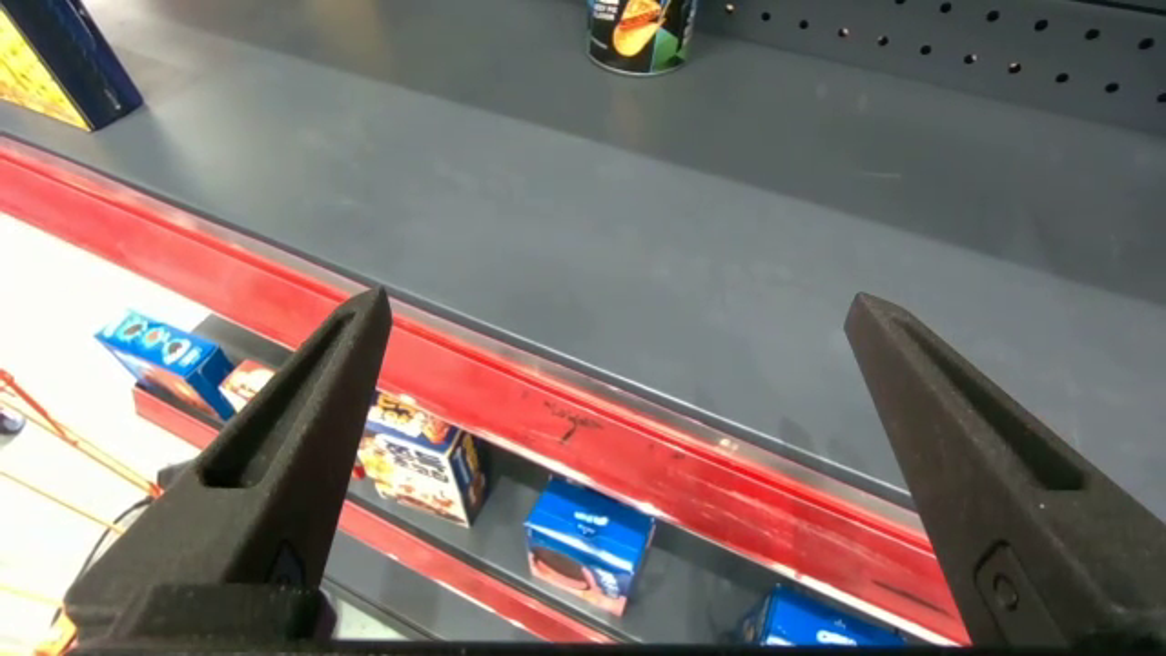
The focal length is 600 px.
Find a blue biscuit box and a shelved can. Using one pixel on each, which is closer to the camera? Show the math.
Blue biscuit box: pixel (589, 534), depth ~ 45.4 cm
Shelved can: pixel (642, 28), depth ~ 37.1 cm
Compare the depths: 37.1 < 45.4
Answer: shelved can
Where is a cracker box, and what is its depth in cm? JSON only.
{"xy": [791, 618], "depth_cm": 40.2}
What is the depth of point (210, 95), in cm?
36.2
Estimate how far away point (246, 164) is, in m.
0.322
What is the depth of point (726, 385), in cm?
25.5
